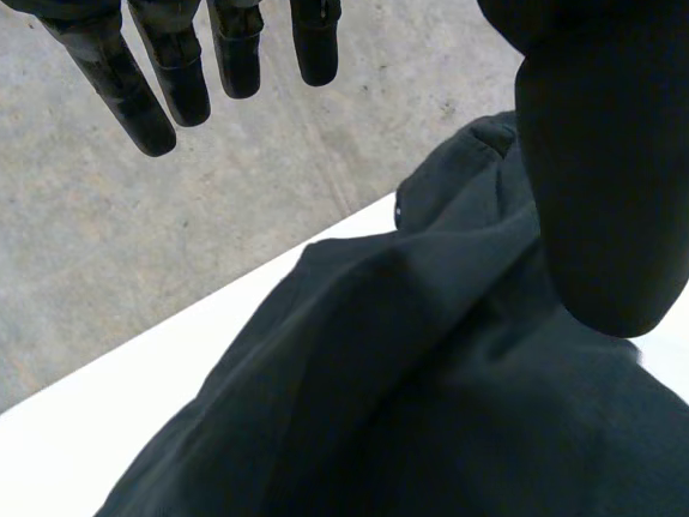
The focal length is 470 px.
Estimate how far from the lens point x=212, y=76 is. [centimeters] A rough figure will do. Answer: 59 cm.
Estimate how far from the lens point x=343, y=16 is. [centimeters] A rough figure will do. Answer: 63 cm.
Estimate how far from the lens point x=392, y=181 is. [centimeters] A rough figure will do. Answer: 72 cm.
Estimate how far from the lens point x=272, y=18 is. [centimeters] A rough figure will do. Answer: 60 cm.
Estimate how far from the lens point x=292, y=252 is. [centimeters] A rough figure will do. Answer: 67 cm.
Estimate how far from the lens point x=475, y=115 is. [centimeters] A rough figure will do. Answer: 74 cm.
